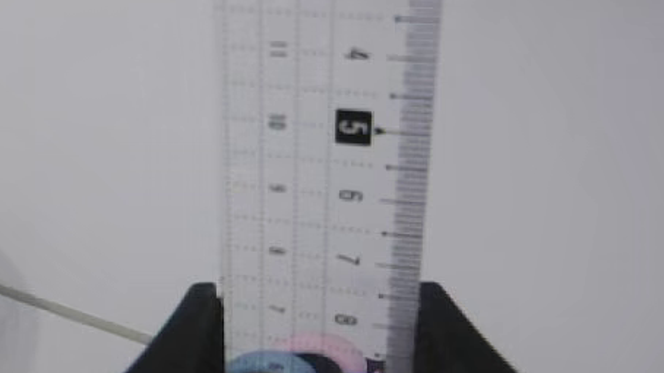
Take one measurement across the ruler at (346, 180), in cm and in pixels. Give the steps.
Actual size ~ 3.0 cm
Opposite edges: (224, 180), (426, 180)
Size in the image = 426 - 224 = 202 px
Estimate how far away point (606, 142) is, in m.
0.442
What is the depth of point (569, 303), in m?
0.324
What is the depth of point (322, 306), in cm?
11.1
